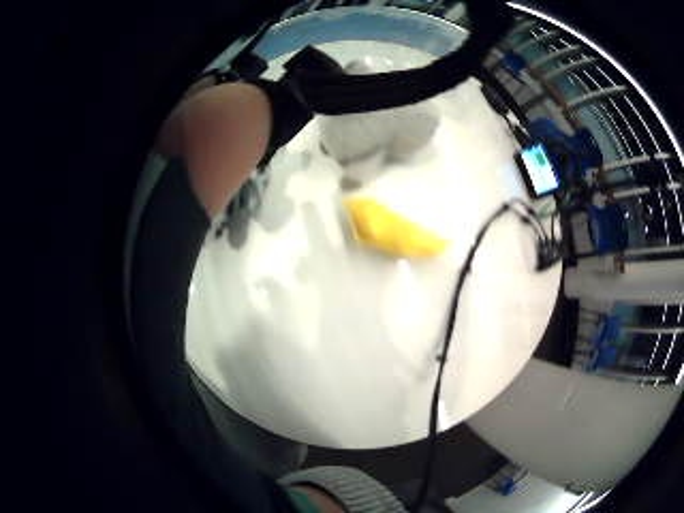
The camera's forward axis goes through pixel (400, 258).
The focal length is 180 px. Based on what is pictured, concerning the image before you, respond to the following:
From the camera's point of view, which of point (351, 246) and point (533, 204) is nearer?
point (351, 246)

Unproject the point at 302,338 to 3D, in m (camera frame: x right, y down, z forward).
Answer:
(-0.103, 0.083, 0.151)

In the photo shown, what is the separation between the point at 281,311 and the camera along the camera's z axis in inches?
5.83

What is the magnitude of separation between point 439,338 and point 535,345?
0.30 meters

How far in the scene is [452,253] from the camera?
0.753 feet

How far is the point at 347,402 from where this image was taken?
15.2cm

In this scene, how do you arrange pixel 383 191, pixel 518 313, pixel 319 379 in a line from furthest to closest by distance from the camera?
pixel 518 313 > pixel 383 191 > pixel 319 379

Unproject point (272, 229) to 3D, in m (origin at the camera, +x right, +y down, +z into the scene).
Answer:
(-0.140, -0.031, 0.156)

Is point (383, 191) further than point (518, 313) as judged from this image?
No

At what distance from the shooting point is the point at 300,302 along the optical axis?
0.16 meters

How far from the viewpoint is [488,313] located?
24.8 cm

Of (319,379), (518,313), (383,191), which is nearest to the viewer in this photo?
(319,379)

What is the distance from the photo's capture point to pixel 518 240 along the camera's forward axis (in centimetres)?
29.9

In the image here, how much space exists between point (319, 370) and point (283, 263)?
0.397 ft

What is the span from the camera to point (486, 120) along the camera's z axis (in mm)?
333

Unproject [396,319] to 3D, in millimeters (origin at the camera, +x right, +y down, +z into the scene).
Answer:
(-5, 69, 190)

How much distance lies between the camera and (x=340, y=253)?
0.18 metres

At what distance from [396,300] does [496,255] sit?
0.19 meters

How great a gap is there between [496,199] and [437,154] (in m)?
0.14

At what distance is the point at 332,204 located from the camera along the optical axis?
0.18m

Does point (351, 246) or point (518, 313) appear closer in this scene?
point (351, 246)

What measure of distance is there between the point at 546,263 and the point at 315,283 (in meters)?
0.43

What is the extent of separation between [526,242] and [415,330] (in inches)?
11.83
